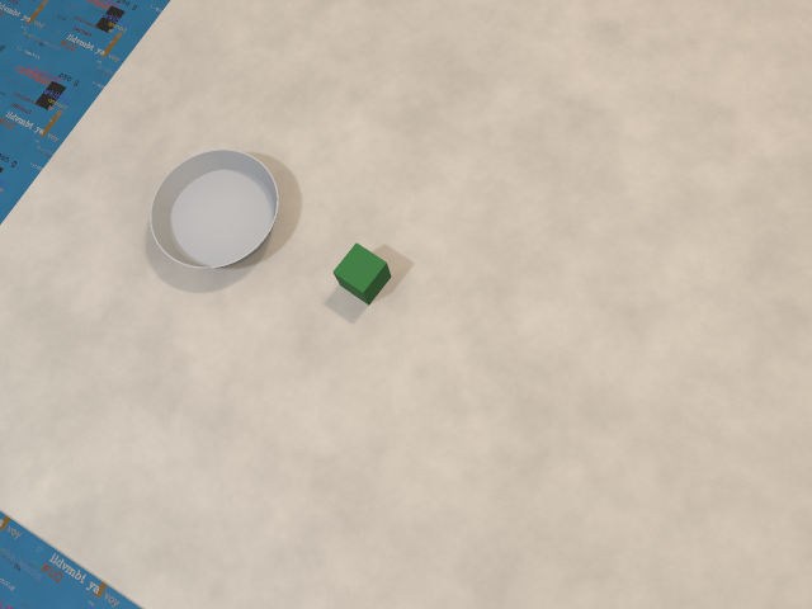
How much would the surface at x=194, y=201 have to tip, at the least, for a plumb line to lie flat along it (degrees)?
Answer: 90°
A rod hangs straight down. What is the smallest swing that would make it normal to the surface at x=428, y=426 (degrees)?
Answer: 0°
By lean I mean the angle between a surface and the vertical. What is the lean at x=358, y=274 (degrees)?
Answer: 90°
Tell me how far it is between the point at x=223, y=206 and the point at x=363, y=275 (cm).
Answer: 16.5 cm
